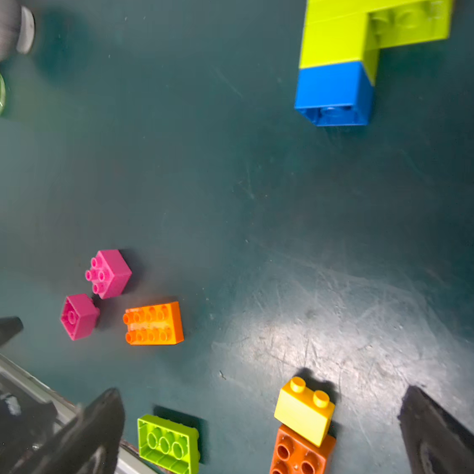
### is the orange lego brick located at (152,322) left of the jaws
Yes.

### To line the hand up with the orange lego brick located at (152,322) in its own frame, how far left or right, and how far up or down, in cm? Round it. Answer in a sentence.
To center the orange lego brick located at (152,322) on the tool axis, the gripper moves 9 centimeters to the left and 8 centimeters down.

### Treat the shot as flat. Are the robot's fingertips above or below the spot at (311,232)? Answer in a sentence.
The robot's fingertips appear below the spot at (311,232) in the shot.

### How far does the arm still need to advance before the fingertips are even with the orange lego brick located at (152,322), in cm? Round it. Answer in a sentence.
Only counting the approach direction, the orange lego brick located at (152,322) is forward of the fingertip plane by 13 centimeters.

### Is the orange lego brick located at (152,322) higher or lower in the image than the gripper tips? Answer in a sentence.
The orange lego brick located at (152,322) is higher in the image.

